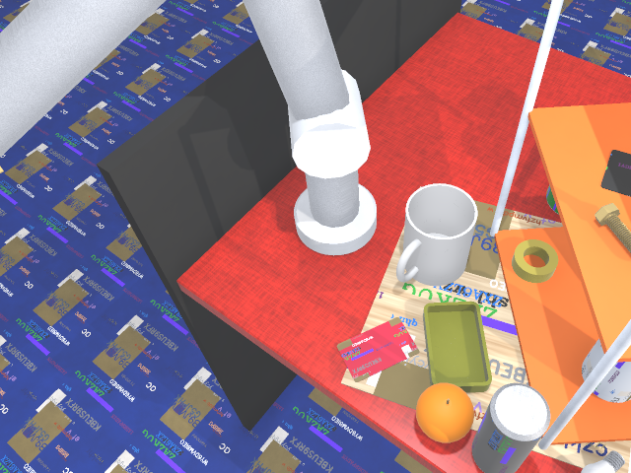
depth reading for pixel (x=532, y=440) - 0.51 metres
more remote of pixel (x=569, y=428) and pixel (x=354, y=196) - Pixel (x=354, y=196)
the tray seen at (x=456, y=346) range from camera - 0.70 metres
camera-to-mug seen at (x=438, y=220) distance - 0.77 metres
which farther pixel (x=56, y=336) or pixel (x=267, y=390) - Pixel (x=56, y=336)
